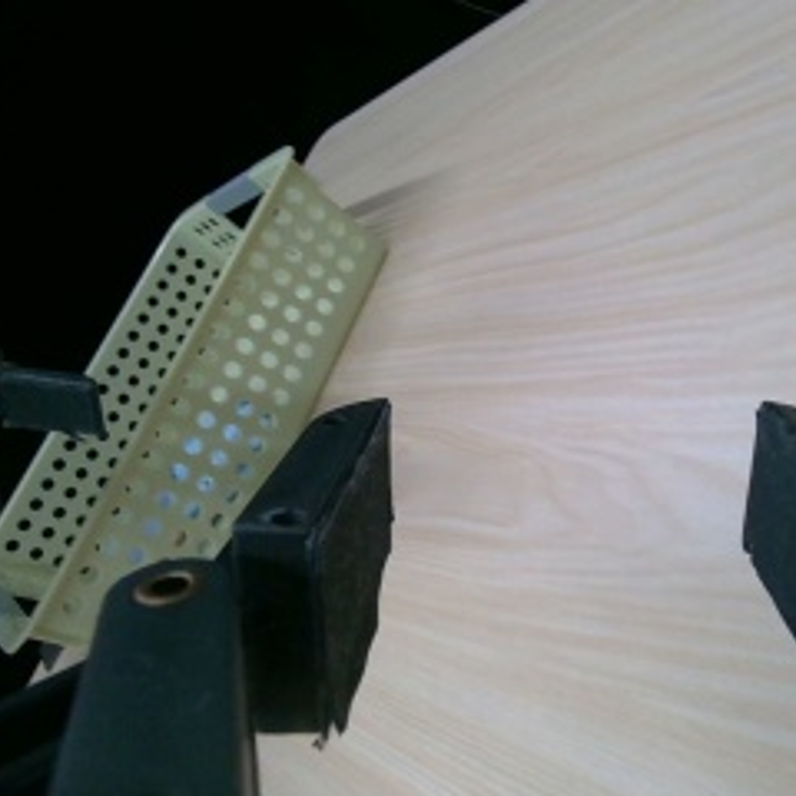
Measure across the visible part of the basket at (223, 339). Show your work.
Actual size ~ 26.9 cm
Edges: (51, 642), (318, 191)
Size in the image = sqrt((318 - 51)**2 + (642 - 191)**2) = 524 px
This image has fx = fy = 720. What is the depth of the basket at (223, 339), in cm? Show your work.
Depth = focal length * actual size / size in the image = 720 * 26.9 / 524 = 37.0 cm
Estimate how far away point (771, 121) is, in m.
0.266
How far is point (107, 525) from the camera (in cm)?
34.2
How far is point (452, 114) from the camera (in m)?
0.495
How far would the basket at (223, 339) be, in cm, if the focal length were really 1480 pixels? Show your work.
Depth = focal length * actual size / size in the image = 1480 * 26.9 / 524 = 76.0 cm
